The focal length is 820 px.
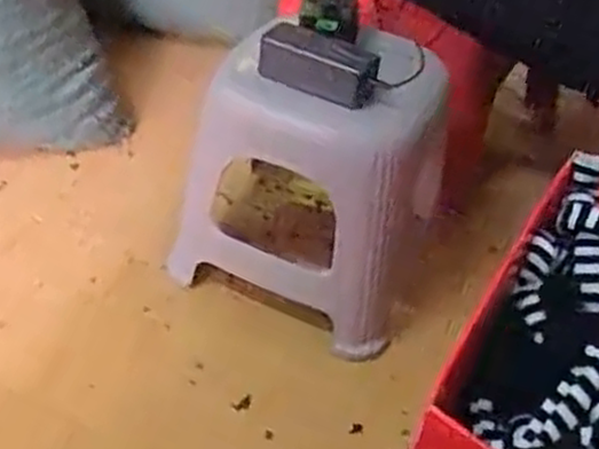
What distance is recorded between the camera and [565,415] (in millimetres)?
588

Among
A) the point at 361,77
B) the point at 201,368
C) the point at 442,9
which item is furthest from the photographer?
the point at 442,9

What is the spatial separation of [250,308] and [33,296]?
28.9 cm

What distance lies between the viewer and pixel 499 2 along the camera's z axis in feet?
3.774

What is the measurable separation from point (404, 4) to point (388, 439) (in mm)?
630

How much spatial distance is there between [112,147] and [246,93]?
1.454ft

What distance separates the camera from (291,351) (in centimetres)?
103.9

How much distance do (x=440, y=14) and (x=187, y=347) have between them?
23.76 inches

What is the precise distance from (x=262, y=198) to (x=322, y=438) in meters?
0.448

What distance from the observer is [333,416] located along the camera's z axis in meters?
0.970

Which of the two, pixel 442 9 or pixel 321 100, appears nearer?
pixel 321 100

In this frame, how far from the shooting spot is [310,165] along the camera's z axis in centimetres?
93.5

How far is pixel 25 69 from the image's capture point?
4.128 feet

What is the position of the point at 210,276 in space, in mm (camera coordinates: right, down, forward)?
(-120, 69, 1102)

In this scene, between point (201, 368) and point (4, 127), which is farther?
point (4, 127)

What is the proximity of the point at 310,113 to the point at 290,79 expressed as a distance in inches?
2.02

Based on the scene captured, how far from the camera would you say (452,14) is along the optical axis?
1184 millimetres

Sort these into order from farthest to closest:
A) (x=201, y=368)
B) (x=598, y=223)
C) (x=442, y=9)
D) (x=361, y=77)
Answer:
(x=442, y=9)
(x=201, y=368)
(x=361, y=77)
(x=598, y=223)

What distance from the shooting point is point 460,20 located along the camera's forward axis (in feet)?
3.886

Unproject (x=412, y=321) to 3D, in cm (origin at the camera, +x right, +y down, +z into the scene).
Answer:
(14.0, 11.9, 103.1)

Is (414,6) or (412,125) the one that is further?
(414,6)

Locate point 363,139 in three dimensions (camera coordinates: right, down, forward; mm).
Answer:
(70, -94, 896)

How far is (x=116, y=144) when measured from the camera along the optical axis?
1.324 meters
